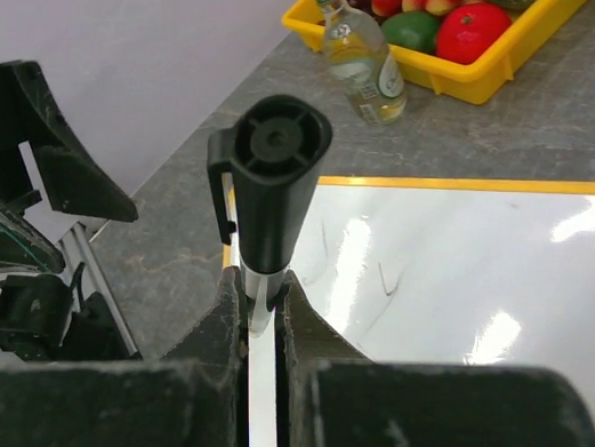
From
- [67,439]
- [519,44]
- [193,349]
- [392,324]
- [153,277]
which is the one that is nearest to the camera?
[67,439]

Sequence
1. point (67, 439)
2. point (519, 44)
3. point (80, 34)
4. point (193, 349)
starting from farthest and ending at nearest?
point (80, 34) → point (519, 44) → point (193, 349) → point (67, 439)

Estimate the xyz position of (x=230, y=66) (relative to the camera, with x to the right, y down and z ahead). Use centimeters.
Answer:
(-12.5, -29.0, 82.2)

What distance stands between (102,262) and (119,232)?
5.5cm

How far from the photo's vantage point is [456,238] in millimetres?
228

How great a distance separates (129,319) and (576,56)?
59.9 cm

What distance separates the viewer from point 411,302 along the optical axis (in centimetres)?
24.5

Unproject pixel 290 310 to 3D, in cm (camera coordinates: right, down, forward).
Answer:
(-0.2, 2.1, 10.7)

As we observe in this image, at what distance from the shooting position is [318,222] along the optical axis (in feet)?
0.918

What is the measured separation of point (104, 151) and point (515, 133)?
0.630 meters

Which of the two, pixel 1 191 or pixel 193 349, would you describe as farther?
pixel 1 191

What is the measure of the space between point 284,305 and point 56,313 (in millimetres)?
454

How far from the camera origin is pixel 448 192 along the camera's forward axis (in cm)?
22.8

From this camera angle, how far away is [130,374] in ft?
0.111

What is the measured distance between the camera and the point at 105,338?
54.2 centimetres

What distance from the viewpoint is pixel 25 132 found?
0.279 meters

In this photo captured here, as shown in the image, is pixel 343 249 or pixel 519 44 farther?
pixel 519 44

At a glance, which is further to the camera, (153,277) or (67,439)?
(153,277)

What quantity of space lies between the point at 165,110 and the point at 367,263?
0.637 m

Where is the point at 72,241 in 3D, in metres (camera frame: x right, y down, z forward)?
(-0.389, 0.032, 0.746)

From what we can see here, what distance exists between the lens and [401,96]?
524mm

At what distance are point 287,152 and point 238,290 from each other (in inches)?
2.70

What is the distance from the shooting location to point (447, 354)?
23.6 cm
